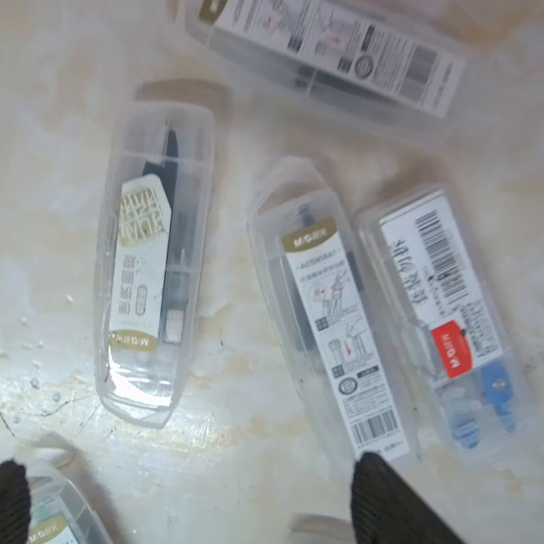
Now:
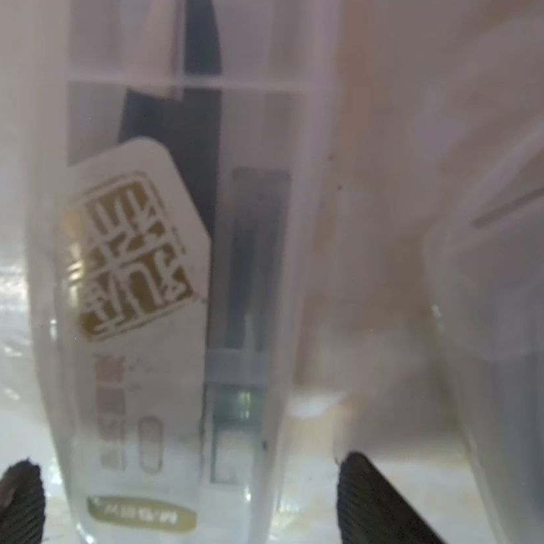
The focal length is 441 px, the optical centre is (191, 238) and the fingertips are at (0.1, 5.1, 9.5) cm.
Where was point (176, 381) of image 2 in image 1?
[154, 268]
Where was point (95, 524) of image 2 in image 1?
[110, 349]
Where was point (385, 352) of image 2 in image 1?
[239, 282]
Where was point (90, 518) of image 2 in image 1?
[110, 343]
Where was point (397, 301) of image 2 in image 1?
[242, 257]
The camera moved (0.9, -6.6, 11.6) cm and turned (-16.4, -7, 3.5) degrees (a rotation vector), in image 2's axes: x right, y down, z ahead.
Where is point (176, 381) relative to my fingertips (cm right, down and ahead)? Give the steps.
In image 1: (154, 268)
Lens distortion: small
Without the rotation = (154, 268) rotated by (16.4, 7, -3.5) degrees = (206, 141)
Shift in y = 141 - 381 = -240 px
Pixels from centre = 141 - 238 = -97 px
Depth = (focal length * move down - pixels from centre * move ahead) / shift = (441 * (-6.6) - (-97) * 11.6) / (-240) = (-2910.6 - (-1125.2)) / (-240) = -1785.4 / (-240) = 7.4 cm
Right of the camera: about -0.2 cm
Down from the camera: about 2.2 cm
From the fingertips = (right, down, depth) - fingertips = (-0.2, 2.2, 7.4) - (0.1, 5.1, 9.5) = (-0.3, -2.9, -2.1) cm
Between the fingers? no
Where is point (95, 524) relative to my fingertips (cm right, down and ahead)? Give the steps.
In image 1: (110, 349)
Lens distortion: small
Without the rotation = (110, 349) rotated by (16.4, 7, -3.5) degrees = (169, 223)
Shift in y = 223 - 524 = -301 px
Pixels from centre = 223 - 238 = -15 px
Depth = (focal length * move down - pixels from centre * move ahead) / shift = (441 * (-6.6) - (-15) * 11.6) / (-301) = (-2910.6 - (-174)) / (-301) = -2736.6 / (-301) = 9.1 cm
Right of the camera: about -2.0 cm
Down from the camera: about 5.5 cm
From the fingertips = (right, down, depth) - fingertips = (-2.0, 5.5, 9.1) - (0.1, 5.1, 9.5) = (-2.1, 0.4, -0.4) cm
Between the fingers? maybe
